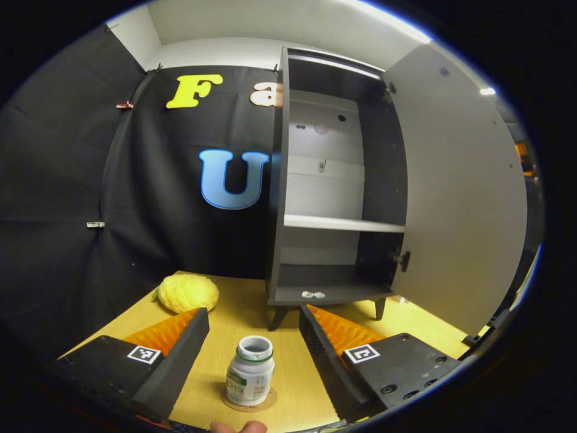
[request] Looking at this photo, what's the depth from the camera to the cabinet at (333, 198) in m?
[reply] around 0.734 m
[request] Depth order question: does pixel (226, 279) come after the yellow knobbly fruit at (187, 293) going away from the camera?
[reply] yes
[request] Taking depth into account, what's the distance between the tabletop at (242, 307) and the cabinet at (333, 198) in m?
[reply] around 0.558 m
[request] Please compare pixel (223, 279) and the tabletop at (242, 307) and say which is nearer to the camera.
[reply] the tabletop at (242, 307)
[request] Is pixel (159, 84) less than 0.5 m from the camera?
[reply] no
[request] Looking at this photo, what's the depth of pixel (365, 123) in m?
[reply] around 0.692 m
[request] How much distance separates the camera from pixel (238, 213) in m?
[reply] around 0.835 m
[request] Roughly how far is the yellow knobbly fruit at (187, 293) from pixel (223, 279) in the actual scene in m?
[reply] around 0.367 m
